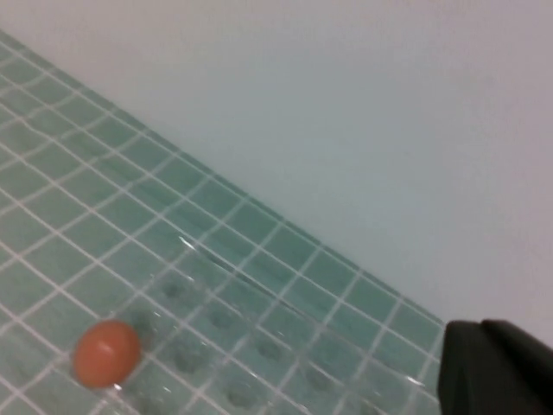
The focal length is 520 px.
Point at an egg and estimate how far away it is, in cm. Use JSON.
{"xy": [106, 353], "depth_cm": 37.0}
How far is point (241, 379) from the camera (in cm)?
40.6
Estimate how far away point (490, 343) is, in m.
0.102
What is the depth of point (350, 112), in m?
0.423
